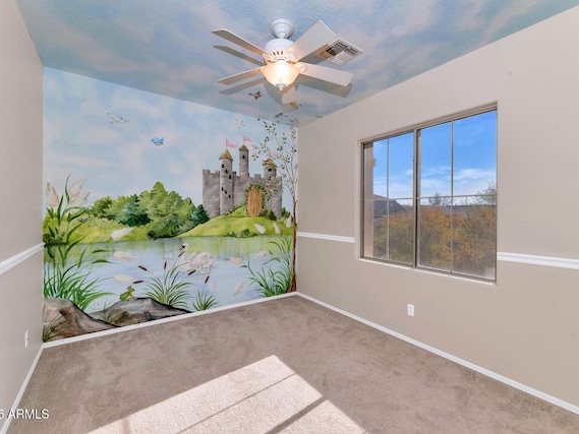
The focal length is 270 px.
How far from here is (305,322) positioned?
10.8ft

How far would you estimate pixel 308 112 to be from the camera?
3748 mm

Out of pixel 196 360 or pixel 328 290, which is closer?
pixel 196 360

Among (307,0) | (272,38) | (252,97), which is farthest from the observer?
(252,97)

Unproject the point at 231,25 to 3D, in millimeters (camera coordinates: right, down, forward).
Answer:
(-422, -1406, 2041)

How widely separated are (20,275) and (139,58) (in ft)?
6.57

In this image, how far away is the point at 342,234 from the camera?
3656mm

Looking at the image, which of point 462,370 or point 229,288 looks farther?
point 229,288

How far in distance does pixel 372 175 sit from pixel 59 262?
11.5 feet

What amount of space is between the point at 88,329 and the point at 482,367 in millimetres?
3781

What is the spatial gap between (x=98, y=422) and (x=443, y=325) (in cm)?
273

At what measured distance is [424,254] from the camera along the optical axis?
2.75m

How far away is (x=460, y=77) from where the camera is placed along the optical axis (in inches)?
92.8

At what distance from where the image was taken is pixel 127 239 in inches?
125

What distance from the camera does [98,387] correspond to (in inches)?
84.2

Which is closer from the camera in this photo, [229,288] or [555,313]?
[555,313]

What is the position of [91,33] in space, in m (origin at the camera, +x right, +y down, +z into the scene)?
(-1.54, -1.44, 2.21)

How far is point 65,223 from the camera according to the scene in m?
2.88

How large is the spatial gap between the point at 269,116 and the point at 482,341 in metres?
3.55

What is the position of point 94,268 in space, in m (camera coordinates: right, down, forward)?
(-2.07, 0.55, 3.01)

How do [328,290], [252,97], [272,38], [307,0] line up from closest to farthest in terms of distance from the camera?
[307,0] < [272,38] < [252,97] < [328,290]

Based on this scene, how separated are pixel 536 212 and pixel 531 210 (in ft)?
0.11

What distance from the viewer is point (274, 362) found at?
2449 mm
